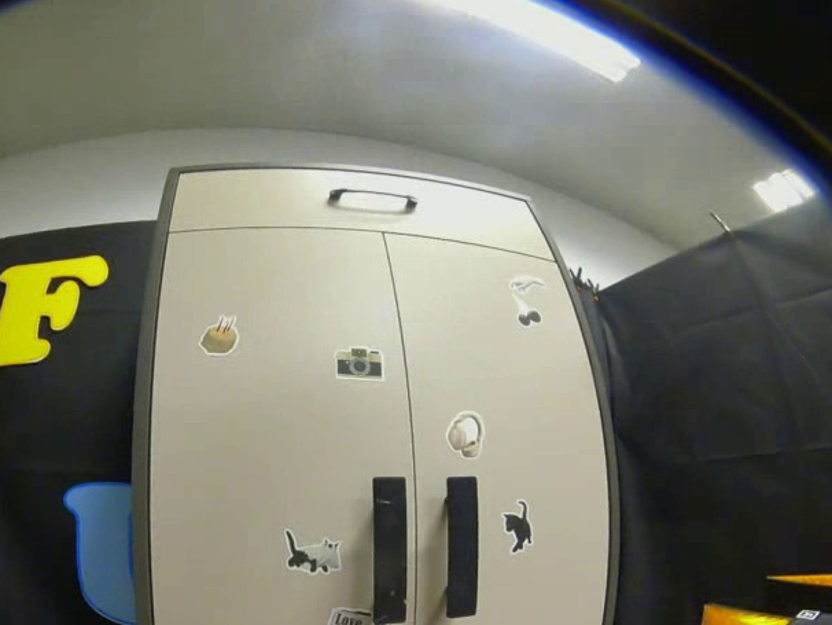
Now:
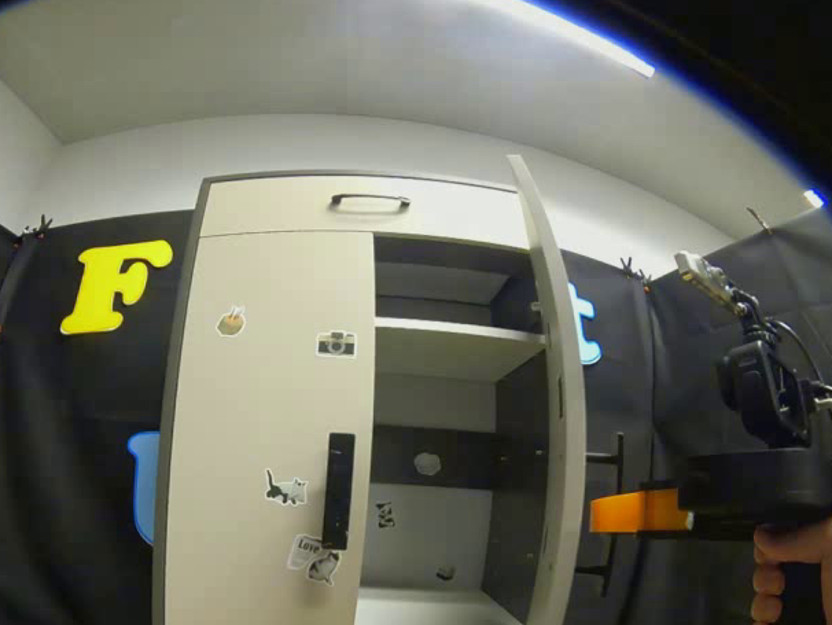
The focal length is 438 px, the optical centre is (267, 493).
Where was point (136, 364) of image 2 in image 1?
[68, 401]
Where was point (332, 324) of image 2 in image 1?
[350, 339]
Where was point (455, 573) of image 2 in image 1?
hidden
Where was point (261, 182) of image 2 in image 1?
[242, 173]
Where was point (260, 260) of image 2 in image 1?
[250, 261]
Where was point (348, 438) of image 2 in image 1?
[397, 480]
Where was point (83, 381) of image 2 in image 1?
[3, 424]
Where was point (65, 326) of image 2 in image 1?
out of view
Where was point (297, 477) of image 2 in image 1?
[327, 535]
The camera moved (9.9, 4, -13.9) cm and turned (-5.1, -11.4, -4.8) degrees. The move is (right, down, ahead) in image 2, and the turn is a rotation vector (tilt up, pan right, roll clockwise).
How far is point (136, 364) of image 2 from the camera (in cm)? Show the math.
In image 1: (68, 401)
Lens distortion: too large to triangulate
Depth by eye ≈ 97.0 cm
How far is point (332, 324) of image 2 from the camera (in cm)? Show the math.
In image 1: (350, 339)
Lens distortion: too large to triangulate
Depth by eye ≈ 51.5 cm
